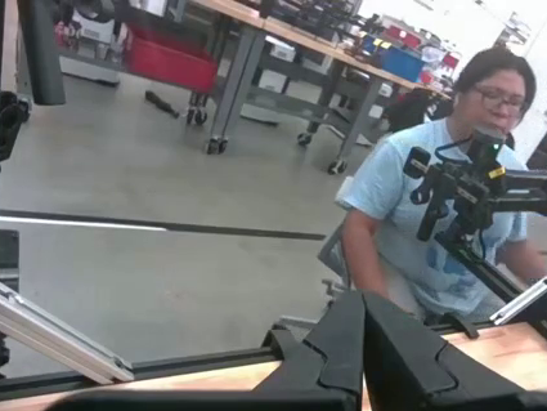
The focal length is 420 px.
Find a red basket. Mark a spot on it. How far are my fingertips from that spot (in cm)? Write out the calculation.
Where the fingertips would meet: at (363, 305), depth ≈ 10.9 cm
Red basket: at (164, 59), depth ≈ 261.1 cm
Ahead = object depth - fingertip depth = 261.1 - 10.9 = 250.2 cm
Right of the fingertips ≈ -100.8 cm
Down from the fingertips ≈ -111.5 cm
Straight-line distance = √(ahead² + right² + down²) = √(250.2² + (-100.8)² + (-111.5)²) = 291.9 cm
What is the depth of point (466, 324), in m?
0.711
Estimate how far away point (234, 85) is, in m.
2.569
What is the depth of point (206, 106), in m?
2.971
